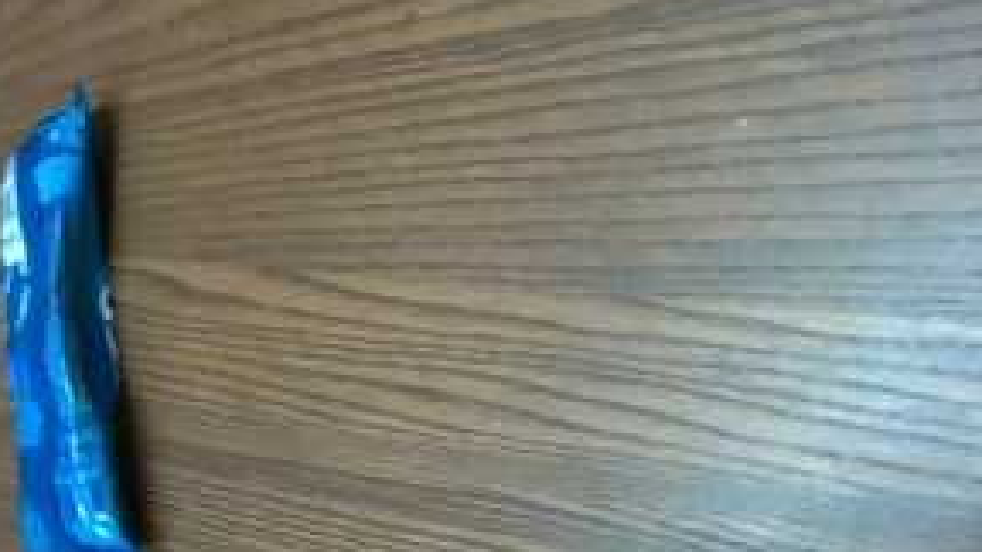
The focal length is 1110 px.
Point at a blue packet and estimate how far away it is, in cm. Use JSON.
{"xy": [63, 356], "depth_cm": 43.0}
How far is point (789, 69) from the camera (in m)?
0.35
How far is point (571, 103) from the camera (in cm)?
38.7
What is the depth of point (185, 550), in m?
0.44
